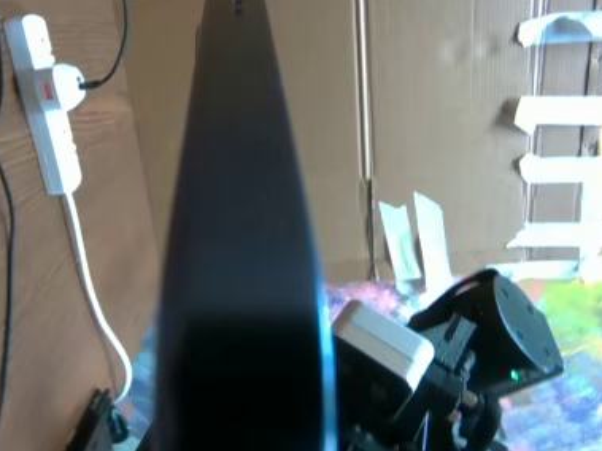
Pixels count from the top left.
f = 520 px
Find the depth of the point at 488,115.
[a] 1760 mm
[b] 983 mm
[b] 983 mm
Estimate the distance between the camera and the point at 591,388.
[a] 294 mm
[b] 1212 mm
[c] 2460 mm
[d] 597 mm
[b] 1212 mm
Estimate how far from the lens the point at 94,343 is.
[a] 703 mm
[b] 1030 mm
[a] 703 mm
